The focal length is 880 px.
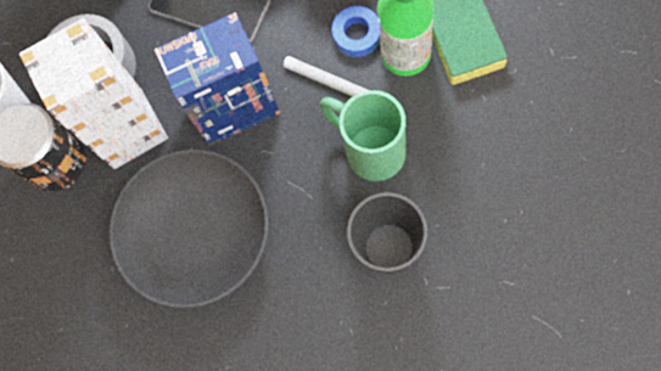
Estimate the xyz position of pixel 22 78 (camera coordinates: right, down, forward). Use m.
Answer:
(-0.381, -0.133, 1.087)

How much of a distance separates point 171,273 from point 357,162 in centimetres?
24.6

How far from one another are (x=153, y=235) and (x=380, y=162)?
0.911ft

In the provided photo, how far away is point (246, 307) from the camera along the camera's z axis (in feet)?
3.249

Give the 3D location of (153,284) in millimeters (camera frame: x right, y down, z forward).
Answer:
(-196, 109, 983)

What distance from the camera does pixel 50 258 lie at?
3.361ft

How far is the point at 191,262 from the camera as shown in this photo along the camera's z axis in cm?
100.5

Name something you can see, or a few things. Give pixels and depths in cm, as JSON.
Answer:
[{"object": "cup", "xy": [387, 232], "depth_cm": 99.4}, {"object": "box", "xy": [93, 94], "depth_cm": 86.7}]

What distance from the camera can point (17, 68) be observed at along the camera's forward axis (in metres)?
1.091

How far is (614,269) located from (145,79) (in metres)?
0.588

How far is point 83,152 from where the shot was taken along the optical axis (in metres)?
1.041

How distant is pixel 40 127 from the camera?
0.948 m

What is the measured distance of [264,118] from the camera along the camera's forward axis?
3.412 feet

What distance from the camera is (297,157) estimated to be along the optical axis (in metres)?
1.030
